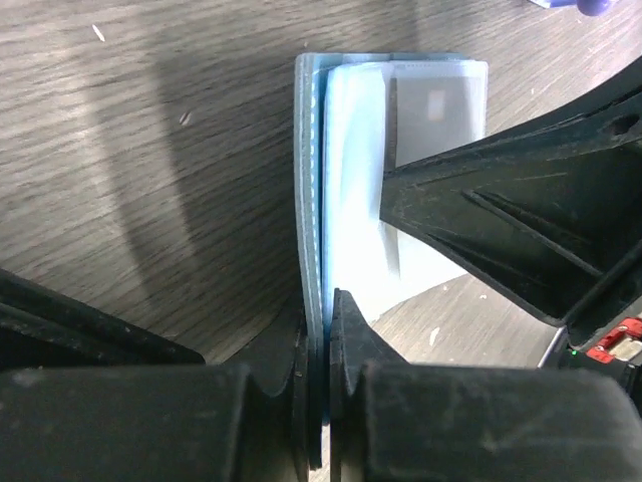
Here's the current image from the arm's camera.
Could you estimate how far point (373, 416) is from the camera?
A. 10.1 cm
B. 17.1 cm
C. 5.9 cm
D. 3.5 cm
D.
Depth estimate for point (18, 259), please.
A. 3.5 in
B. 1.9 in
A.
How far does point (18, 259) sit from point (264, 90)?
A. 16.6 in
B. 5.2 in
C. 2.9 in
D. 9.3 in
C.
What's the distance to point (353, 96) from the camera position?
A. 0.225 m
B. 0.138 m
B.
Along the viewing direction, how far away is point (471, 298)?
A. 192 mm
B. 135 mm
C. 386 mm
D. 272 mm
D.
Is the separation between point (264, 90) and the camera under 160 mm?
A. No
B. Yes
B.
